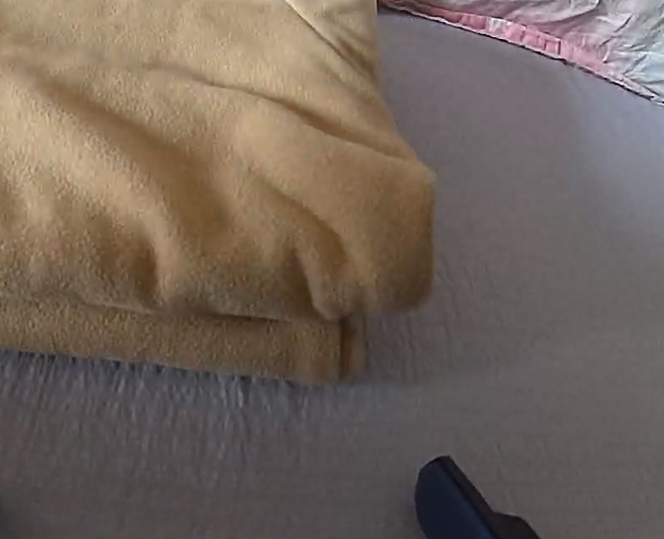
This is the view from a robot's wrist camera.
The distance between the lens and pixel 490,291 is 0.172 m.
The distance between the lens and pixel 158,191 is 0.112 m.
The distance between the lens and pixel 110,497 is 0.100 m.
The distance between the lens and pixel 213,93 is 0.135 m.
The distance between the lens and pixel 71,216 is 0.106 m.
